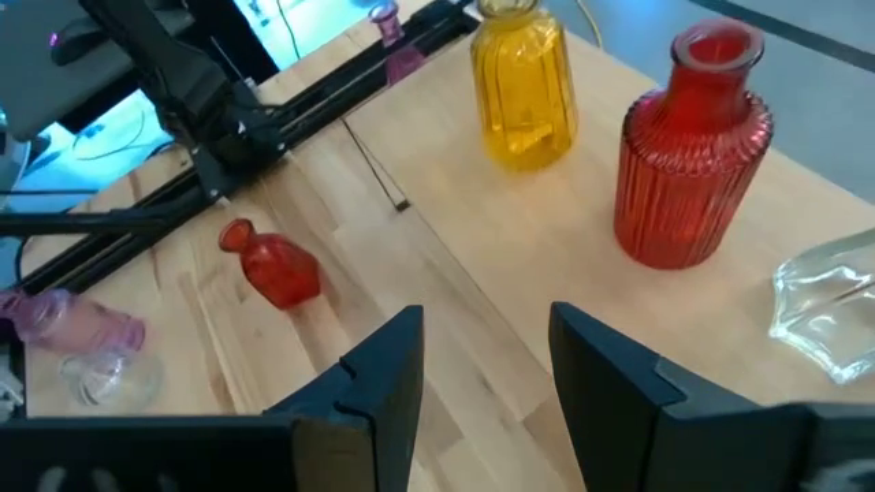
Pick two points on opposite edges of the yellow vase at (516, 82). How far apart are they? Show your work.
Real size ≈ 5.7 cm
Endpoints: (476, 89), (569, 75)
Size in the image = √((569 − 476)² + (89 − 75)²) = 94 px
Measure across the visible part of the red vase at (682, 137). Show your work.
Real size ≈ 6.0 cm
Endpoints: (629, 110), (754, 174)
Size in the image = √((754 − 629)² + (174 − 110)²) = 140 px
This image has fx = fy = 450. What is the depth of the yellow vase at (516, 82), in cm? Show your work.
Depth = focal length × real size / size in the image = 450 × 5.7 / 94 = 27.3 cm
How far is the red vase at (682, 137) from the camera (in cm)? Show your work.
Depth = focal length × real size / size in the image = 450 × 6.0 / 140 = 19.3 cm
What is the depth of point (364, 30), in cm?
72.7
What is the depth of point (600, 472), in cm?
7.8
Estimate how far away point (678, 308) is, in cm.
24.1
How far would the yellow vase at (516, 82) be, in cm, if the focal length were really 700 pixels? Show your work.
Depth = focal length × real size / size in the image = 700 × 5.7 / 94 = 42.4 cm
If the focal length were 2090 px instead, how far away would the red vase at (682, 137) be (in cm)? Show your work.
Depth = focal length × real size / size in the image = 2090 × 6.0 / 140 = 89.6 cm
